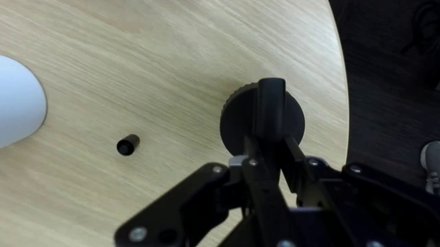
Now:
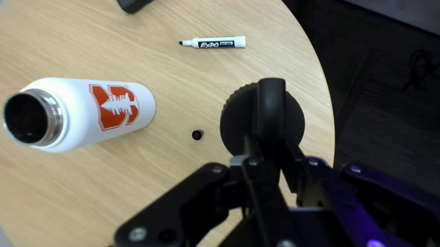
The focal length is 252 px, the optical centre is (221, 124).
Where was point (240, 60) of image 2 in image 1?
[195, 11]
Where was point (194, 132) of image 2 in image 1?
[120, 142]
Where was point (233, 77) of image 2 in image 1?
[183, 42]
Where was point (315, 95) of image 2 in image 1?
[323, 72]
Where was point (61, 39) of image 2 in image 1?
out of view
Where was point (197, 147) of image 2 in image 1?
[131, 162]
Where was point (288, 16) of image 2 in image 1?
out of view
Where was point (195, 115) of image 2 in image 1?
[122, 111]
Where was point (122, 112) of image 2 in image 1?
out of view
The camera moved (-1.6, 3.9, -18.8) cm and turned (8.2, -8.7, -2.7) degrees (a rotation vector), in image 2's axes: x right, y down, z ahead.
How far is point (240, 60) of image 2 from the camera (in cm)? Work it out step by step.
Match in image 1: (195, 11)
Lens distortion: small
Corrected for the turn = (195, 11) rotated by (-8.2, 8.7, 2.7) degrees = (238, 52)
Disparity in y = 52 - 60 = -8 px, too small to triangulate
Depth by eye ~ 44.5 cm
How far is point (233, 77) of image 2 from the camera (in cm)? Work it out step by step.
Match in image 1: (183, 42)
Lens distortion: small
Corrected for the turn = (183, 42) rotated by (-8.2, 8.7, 2.7) degrees = (225, 80)
Disparity in x = 225 - 233 = -8 px, too small to triangulate
Depth by eye ~ 45.0 cm
